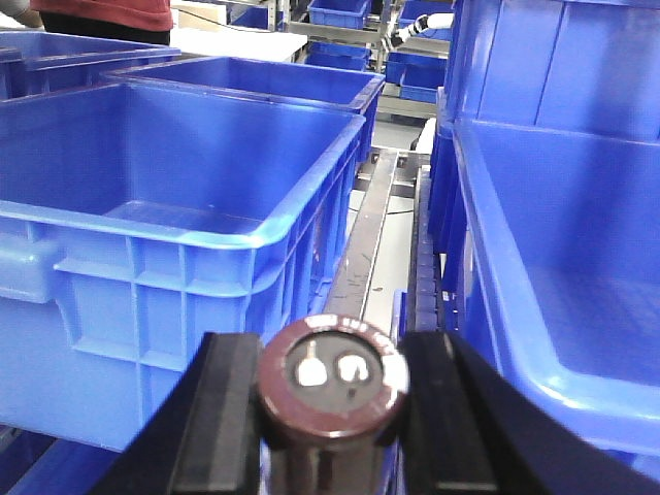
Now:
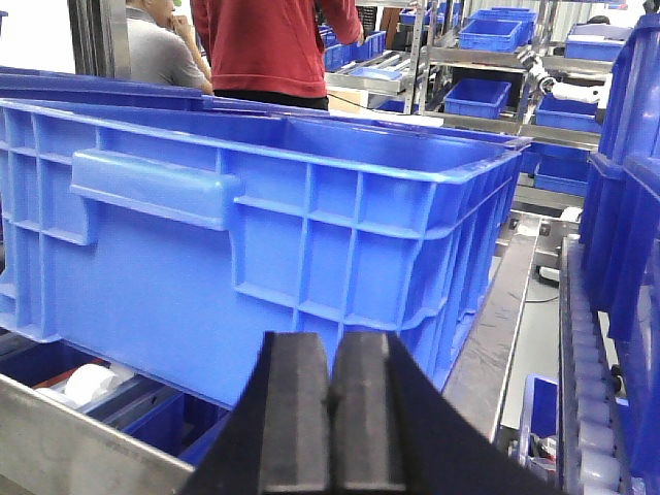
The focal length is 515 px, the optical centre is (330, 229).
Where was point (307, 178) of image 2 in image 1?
[128, 249]
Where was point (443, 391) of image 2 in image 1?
hidden
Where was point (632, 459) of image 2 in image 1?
hidden
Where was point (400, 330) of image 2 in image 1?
hidden
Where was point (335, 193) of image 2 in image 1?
[161, 255]
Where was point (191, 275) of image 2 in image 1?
[24, 333]
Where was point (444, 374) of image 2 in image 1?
hidden
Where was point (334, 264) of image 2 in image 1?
[170, 319]
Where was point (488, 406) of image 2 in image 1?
hidden
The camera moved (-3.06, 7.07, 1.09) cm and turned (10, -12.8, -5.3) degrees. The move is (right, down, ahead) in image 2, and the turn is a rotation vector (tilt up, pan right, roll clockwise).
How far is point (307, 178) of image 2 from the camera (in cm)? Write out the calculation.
Same point in image 1: (128, 249)
Lens distortion: small
Without the rotation = (128, 249) rotated by (-10, 12.8, 5.3) degrees = (245, 324)
Parallax in y = 324 - 178 = 146 px
Pixels from centre = 324 - 229 = 95 px
Depth = (focal length · move down - pixels from centre · move ahead) / parallax = (515 · 7.07 - 95 · 1.09) / 146 = (3641.05 - 103.55) / 146 = 3537.5 / 146 = 24.2 cm
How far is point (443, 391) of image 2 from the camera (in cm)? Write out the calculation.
Same point in image 1: hidden, so can't triangulate
Depth ≈ 34.4 cm
